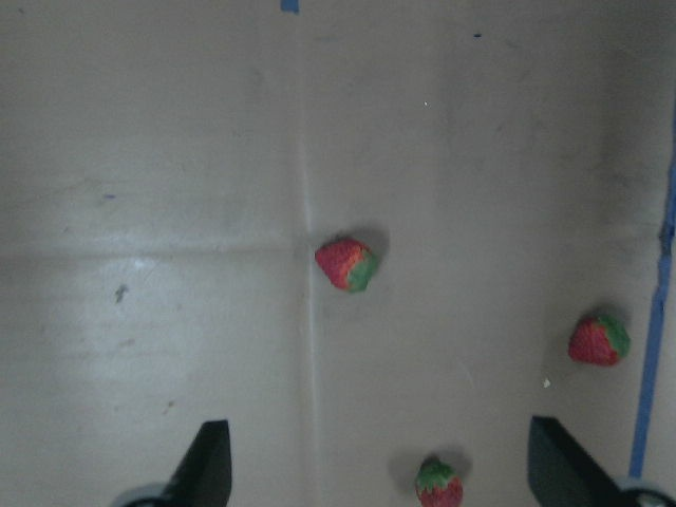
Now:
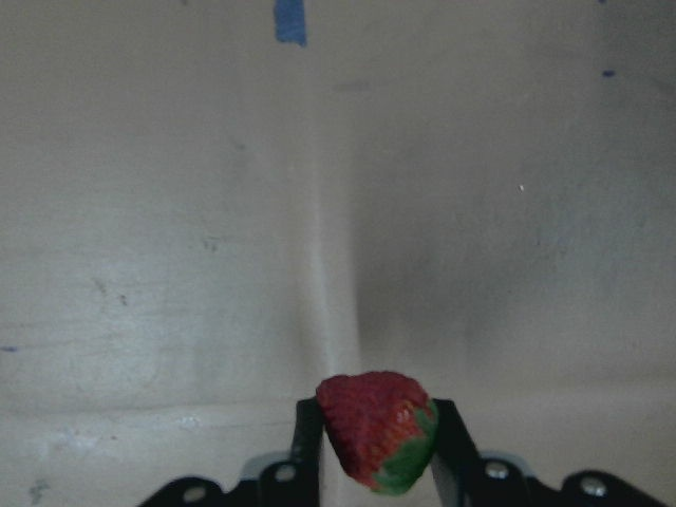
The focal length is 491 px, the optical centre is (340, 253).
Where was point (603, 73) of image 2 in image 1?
[474, 35]
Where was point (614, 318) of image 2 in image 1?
[482, 189]
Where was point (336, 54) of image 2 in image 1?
[315, 18]
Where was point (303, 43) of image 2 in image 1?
[296, 12]
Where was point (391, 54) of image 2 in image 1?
[348, 19]
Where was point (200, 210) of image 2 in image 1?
[231, 111]
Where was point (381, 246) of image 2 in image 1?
[340, 138]
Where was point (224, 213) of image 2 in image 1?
[245, 114]
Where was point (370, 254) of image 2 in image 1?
[333, 142]
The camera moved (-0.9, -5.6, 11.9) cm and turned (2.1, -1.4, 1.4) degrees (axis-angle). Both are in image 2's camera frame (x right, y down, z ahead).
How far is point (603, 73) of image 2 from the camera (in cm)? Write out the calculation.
Same point in image 1: (474, 35)
Lens distortion: small
Without the rotation = (474, 35) rotated by (-2.1, 1.4, -1.4) degrees = (480, 52)
Disparity in x = 480 − 603 = -123 px
Pixels from centre = 480 − 340 = 140 px
Depth = (focal length × move right − pixels from centre × move ahead) ÷ disparity = (491 × (-0.9) − 140 × 11.9) ÷ (-123) = (-441.9 − 1666) ÷ (-123) = -2107.9 ÷ (-123) = 17.1 cm
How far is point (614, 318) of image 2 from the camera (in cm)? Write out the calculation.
Same point in image 1: (482, 189)
Lens distortion: small
Without the rotation = (482, 189) rotated by (-2.1, 1.4, -1.4) degrees = (493, 203)
Disparity in x = 493 − 614 = -121 px
Pixels from centre = 493 − 340 = 153 px
Depth = (focal length × move right − pixels from centre × move ahead) ÷ disparity = (491 × (-0.9) − 153 × 11.9) ÷ (-121) = (-441.9 − 1820.7) ÷ (-121) = -2262.6 ÷ (-121) = 18.7 cm
